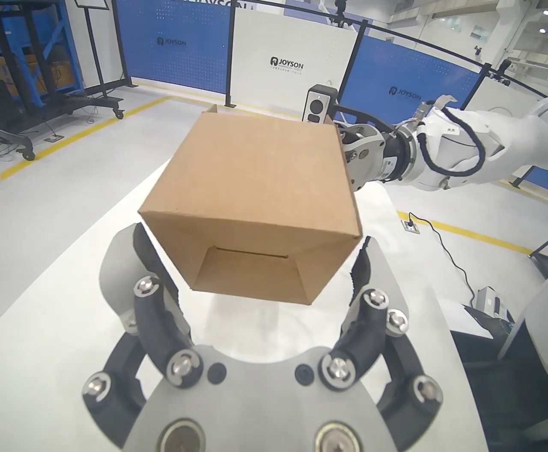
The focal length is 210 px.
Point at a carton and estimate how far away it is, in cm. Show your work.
Pixel: (257, 184)
Edge pixels: (150, 192), (359, 219)
Apparent size = sqrt((359 - 150)^2 + (219 - 192)^2) = 211 px
Actual size ≈ 8.2 cm
Depth = focal length * actual size / apparent size = 210 * 8.2 / 211 = 8.2 cm
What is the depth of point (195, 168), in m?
0.09
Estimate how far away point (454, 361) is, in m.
0.27
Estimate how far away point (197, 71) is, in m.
2.63
